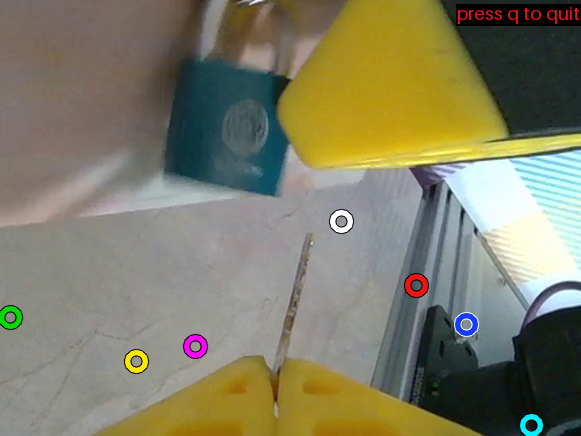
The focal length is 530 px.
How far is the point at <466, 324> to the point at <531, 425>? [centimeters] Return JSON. {"value_cm": 19.1}
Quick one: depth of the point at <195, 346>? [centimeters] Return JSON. {"value_cm": 25.9}
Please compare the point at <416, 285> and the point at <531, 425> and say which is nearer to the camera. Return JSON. {"value": "point at <531, 425>"}
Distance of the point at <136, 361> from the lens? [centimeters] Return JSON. {"value_cm": 23.0}
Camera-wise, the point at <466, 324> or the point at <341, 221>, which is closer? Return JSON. {"value": "point at <341, 221>"}
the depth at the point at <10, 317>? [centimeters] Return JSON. {"value_cm": 19.6}
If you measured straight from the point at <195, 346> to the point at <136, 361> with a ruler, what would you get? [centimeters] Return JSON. {"value_cm": 3.5}
